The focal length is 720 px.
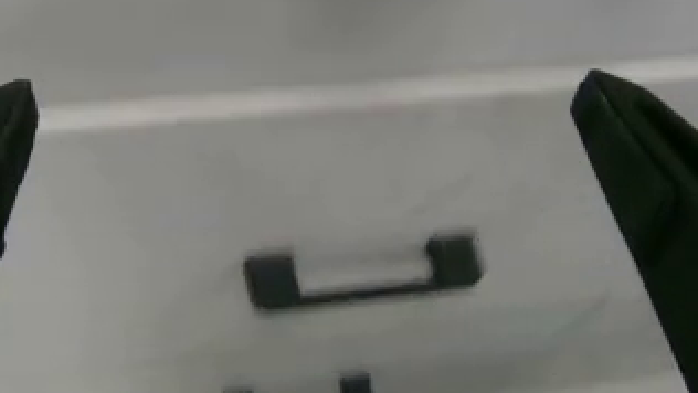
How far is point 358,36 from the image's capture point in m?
0.203

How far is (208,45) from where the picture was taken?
0.189 meters

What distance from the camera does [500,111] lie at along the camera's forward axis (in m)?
0.252

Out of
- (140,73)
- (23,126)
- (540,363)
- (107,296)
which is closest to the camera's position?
(23,126)

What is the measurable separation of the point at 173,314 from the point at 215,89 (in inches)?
5.89

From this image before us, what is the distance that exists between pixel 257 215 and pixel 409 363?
233mm

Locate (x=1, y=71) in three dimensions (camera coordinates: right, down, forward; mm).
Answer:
(-90, -32, 177)

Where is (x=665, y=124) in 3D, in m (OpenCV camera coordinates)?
(0.047, -0.011, 0.115)

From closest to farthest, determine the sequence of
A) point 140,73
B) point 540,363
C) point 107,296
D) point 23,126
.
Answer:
point 23,126, point 140,73, point 107,296, point 540,363

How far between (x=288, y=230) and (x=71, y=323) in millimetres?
107

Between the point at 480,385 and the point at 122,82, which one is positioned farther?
the point at 480,385

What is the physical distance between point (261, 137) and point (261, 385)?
9.52 inches

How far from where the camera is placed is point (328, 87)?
21.8 centimetres

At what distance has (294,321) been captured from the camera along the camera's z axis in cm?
36.1

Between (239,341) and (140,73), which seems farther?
(239,341)

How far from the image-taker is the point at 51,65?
180 mm

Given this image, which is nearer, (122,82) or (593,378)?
(122,82)

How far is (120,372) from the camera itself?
36.4 centimetres

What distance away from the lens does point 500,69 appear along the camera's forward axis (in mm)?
234

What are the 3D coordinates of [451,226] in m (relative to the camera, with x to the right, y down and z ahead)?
(0.042, 0.012, 0.314)

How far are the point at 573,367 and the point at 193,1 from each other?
1.572ft

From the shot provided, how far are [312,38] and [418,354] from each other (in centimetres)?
29.5

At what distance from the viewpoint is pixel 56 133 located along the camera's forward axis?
0.202m
